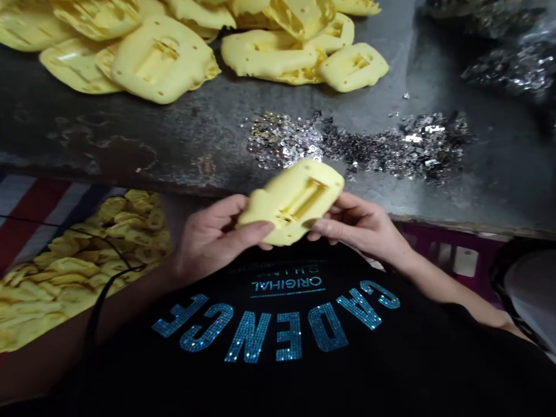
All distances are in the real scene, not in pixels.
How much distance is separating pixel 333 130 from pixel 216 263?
25.7cm

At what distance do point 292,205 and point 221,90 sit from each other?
0.23 metres

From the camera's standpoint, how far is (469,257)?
0.89m

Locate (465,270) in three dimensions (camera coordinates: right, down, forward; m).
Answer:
(1.061, 0.475, 0.873)

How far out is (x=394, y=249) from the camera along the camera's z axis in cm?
17.2

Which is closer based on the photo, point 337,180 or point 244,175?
point 337,180

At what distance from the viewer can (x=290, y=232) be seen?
187 millimetres

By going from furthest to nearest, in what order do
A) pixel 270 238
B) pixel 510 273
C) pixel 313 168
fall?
1. pixel 510 273
2. pixel 270 238
3. pixel 313 168

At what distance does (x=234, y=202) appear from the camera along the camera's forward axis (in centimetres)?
18.2

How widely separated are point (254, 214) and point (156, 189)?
0.516ft

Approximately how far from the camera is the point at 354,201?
180 millimetres

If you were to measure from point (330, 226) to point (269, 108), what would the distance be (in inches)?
9.01

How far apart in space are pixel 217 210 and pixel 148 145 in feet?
0.55

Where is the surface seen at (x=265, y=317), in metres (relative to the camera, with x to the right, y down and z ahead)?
(-0.009, 0.114, 0.155)

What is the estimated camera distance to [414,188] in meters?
0.24

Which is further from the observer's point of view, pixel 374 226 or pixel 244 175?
pixel 244 175

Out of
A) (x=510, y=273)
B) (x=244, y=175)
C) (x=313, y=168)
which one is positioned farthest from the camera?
(x=510, y=273)

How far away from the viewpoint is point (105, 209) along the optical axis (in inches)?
38.22

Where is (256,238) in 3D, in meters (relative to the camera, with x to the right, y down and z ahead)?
(-0.017, 0.035, 0.173)

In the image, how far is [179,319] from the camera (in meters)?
0.16

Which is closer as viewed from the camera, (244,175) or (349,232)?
(349,232)

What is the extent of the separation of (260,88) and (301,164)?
0.20 metres

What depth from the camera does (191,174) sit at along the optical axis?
0.26m
